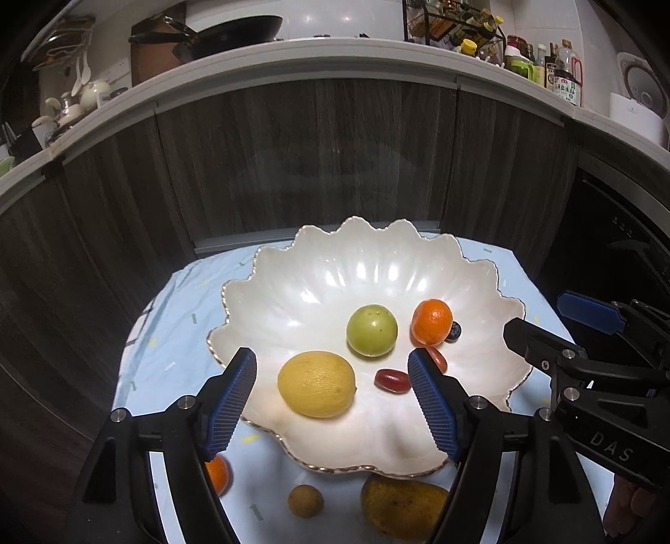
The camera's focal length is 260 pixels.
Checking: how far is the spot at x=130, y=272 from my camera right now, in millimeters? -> 558 millimeters
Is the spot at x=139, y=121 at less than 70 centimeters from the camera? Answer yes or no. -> yes
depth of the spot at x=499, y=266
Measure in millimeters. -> 329 millimeters
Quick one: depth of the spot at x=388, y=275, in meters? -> 0.308 meters
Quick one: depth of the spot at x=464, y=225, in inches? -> 22.0 inches
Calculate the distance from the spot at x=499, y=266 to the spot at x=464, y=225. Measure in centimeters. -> 26.7 centimeters
